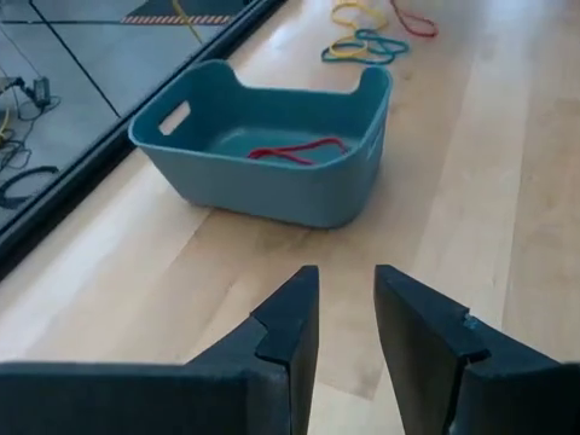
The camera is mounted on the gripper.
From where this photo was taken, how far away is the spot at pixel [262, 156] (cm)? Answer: Roughly 29.9cm.
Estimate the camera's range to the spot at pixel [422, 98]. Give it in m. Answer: I'd say 0.311m.
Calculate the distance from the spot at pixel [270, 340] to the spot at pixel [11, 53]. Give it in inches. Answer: It's about 144.9in.
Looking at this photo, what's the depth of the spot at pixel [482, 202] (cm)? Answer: 22.8cm or so.
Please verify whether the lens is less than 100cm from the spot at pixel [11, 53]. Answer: no
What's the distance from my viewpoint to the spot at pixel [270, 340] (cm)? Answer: 6.5cm or so.
